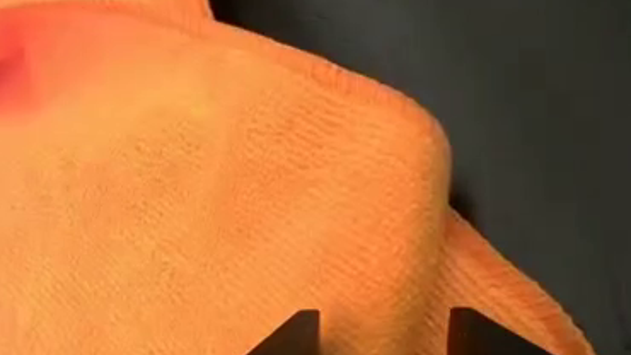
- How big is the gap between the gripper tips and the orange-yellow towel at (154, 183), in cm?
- The orange-yellow towel sits 7.8 cm from the gripper's fingertips.
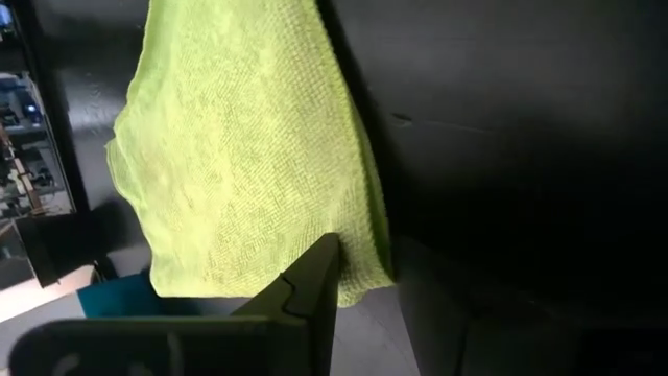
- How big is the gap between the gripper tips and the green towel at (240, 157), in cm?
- The green towel sits 6.8 cm from the gripper's fingertips.
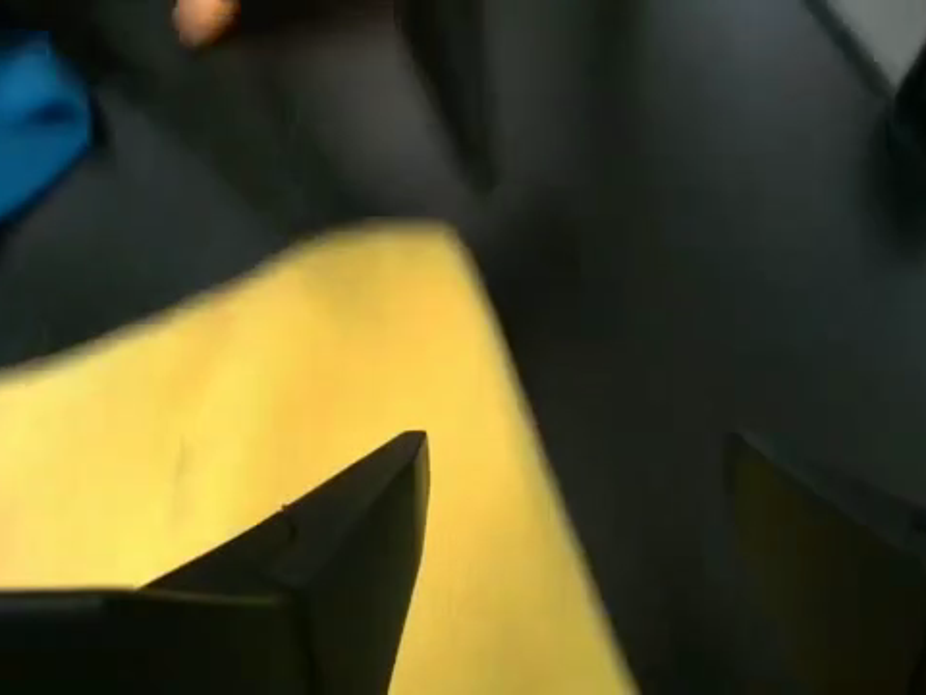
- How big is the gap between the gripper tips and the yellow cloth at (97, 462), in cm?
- The yellow cloth sits 15.9 cm from the gripper's fingertips.
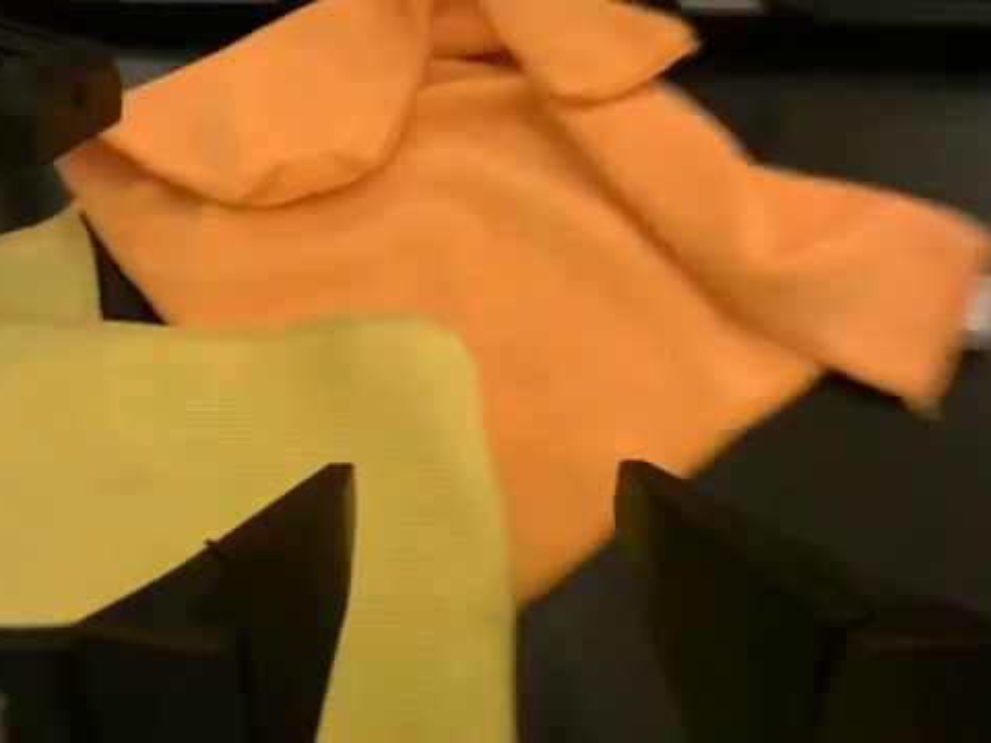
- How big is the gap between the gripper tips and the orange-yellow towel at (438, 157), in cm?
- The orange-yellow towel at (438, 157) sits 15.7 cm from the gripper's fingertips.
